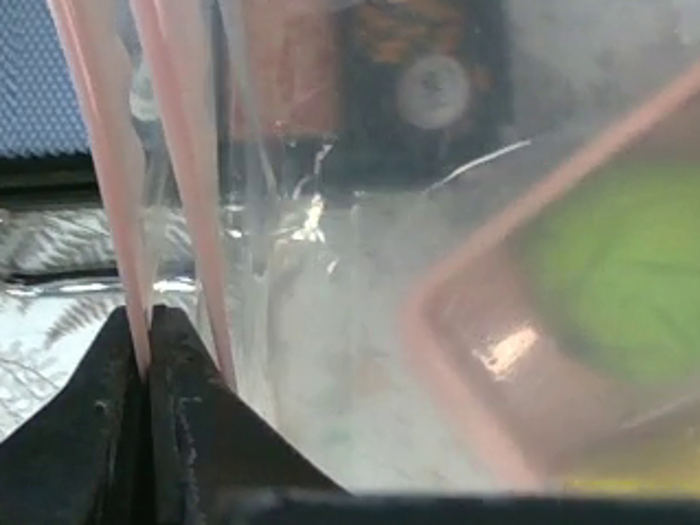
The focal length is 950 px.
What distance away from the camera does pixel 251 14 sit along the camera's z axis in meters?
0.324

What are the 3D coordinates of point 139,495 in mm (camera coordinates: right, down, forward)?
(-17, 19, 77)

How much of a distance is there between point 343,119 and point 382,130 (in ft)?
0.046

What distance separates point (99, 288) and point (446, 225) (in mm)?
134

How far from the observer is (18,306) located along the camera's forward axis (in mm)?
369

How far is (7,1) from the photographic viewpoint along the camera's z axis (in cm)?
34.4

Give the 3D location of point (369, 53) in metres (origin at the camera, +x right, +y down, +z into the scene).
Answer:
(0.005, -0.072, 0.330)

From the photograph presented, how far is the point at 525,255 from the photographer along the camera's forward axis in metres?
0.302

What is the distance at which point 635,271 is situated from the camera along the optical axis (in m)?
0.299

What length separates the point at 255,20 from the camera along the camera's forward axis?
32.4 centimetres

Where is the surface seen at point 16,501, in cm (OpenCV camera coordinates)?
(-2.6, 1.9, 7.3)

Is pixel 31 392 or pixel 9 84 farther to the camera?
pixel 31 392

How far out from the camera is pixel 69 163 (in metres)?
0.346

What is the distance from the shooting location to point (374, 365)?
366 millimetres

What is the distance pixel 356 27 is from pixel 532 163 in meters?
0.085

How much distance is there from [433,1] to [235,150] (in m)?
0.083

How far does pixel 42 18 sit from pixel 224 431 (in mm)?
293

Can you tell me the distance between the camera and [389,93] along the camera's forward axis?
0.330 m

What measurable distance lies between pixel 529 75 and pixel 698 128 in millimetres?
88
